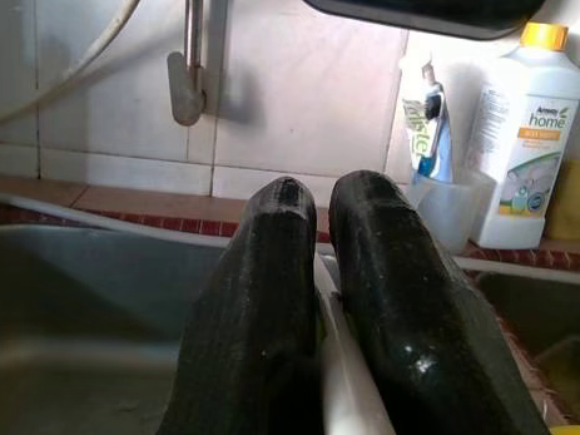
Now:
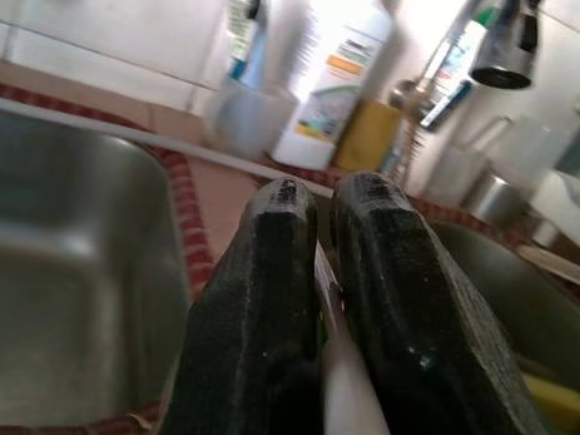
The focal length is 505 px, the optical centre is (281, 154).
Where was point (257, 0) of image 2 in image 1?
[436, 100]
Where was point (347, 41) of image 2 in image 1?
[536, 109]
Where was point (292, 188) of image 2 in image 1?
on the gripper
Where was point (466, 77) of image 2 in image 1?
out of view
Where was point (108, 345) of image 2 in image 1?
out of view
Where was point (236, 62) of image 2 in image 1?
[421, 158]
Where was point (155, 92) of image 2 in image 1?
hidden
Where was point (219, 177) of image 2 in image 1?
hidden
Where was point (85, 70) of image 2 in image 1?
hidden
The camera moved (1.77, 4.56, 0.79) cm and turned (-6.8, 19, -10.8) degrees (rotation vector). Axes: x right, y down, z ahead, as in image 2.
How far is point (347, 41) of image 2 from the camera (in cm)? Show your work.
Same point in image 1: (536, 109)
Lens distortion: small
Corrected for the turn = (536, 109) rotated by (6.8, -19, 10.8) degrees = (361, 85)
Disparity in y = 85 - 41 = 44 px
Pixels from centre = 85 - 154 = -69 px
Depth = (focal length * move down - pixels from centre * move ahead) / disparity = (505 * 4.56 - (-69) * 0.79) / 44 = (2302.8 - (-54.51)) / 44 = 2357.31 / 44 = 53.6 cm
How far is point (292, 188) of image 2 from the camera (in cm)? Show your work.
Same point in image 1: it moves with the camera, so can't triangulate
Depth by eye ~ 9.1 cm
